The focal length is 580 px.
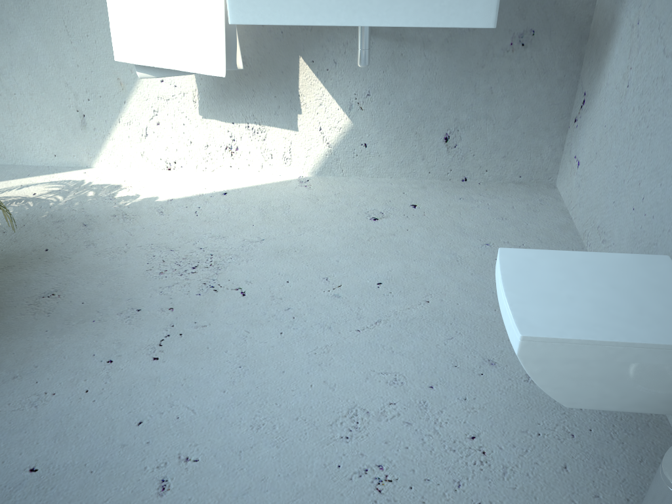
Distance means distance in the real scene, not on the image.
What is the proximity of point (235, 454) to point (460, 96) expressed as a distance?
156cm

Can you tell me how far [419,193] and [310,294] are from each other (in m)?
0.78

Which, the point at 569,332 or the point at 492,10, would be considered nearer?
the point at 569,332

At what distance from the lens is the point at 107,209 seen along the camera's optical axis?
2.22 meters

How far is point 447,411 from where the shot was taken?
1.38 m

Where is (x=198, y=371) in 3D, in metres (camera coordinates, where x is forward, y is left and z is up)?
(1.50, 0.35, -0.31)

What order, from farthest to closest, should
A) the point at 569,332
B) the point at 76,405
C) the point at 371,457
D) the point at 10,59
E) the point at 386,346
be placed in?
the point at 10,59, the point at 386,346, the point at 76,405, the point at 371,457, the point at 569,332

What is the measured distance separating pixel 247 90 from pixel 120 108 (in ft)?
1.79

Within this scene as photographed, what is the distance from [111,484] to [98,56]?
1691 mm

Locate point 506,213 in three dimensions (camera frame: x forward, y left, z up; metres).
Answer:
(2.17, -0.64, 0.14)

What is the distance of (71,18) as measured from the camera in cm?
220

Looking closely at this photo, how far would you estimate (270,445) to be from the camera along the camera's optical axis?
131cm

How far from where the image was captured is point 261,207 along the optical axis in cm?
223

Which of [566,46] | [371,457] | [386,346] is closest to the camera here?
[371,457]

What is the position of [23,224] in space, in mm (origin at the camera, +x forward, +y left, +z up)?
(2133, 1146, 100)

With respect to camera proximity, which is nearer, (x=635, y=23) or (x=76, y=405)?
(x=76, y=405)

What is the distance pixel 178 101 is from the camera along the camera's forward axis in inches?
92.0

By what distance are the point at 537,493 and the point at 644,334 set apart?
42 cm

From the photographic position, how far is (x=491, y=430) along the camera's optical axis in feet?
4.39

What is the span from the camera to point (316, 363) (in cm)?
152

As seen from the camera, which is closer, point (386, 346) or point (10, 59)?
point (386, 346)

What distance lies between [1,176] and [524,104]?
217 cm

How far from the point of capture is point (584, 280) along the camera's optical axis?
114 centimetres
